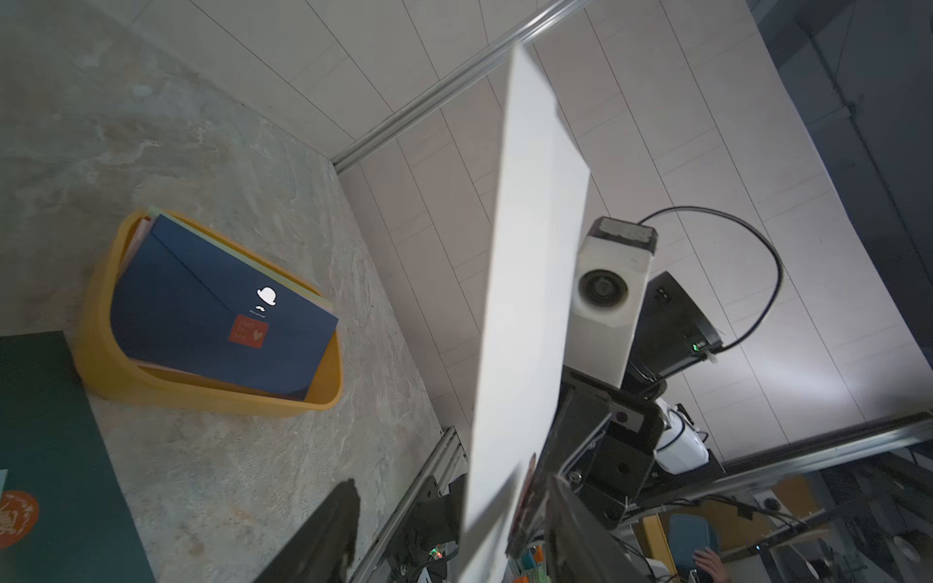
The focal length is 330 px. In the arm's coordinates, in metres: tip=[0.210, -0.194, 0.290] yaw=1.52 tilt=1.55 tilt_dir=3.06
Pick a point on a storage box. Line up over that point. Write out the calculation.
Storage box: at (101, 353)
Spot straight below the gripper: below the picture
Error right in the picture ≈ -0.084 m
Error up in the picture ≈ 0.126 m
Picture right, in the arm's axes = (cos(yaw), sin(yaw)) = (cos(1.52), sin(1.52)) = (0.051, 0.999)
Picture up, in the arm's axes = (-sin(yaw), cos(yaw)) = (-0.999, 0.051)
Move = error right × picture right + error up × picture up = -0.084 × (0.051, 0.999) + 0.126 × (-0.999, 0.051) = (-0.130, -0.077) m
Target = tip + move = (0.210, -0.194) + (-0.130, -0.077) = (0.080, -0.271) m
Length of the move = √((-0.130)² + (-0.077)²) = 0.151 m
Already lined up (within 0.02 m)? 0.151 ≥ 0.02, so no
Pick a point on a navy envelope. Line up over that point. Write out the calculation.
Navy envelope: at (212, 308)
Spot straight below the gripper: below the picture
Error right in the picture ≈ -0.062 m
Error up in the picture ≈ 0.211 m
Picture right, in the arm's axes = (cos(yaw), sin(yaw)) = (cos(1.52), sin(1.52)) = (0.051, 0.999)
Picture up, in the arm's axes = (-sin(yaw), cos(yaw)) = (-0.999, 0.051)
Move = error right × picture right + error up × picture up = -0.062 × (0.051, 0.999) + 0.211 × (-0.999, 0.051) = (-0.214, -0.051) m
Target = tip + move = (0.210, -0.194) + (-0.214, -0.051) = (-0.004, -0.245) m
Length of the move = √((-0.214)² + (-0.051)²) = 0.220 m
Already lined up (within 0.02 m)? 0.220 ≥ 0.02, so no
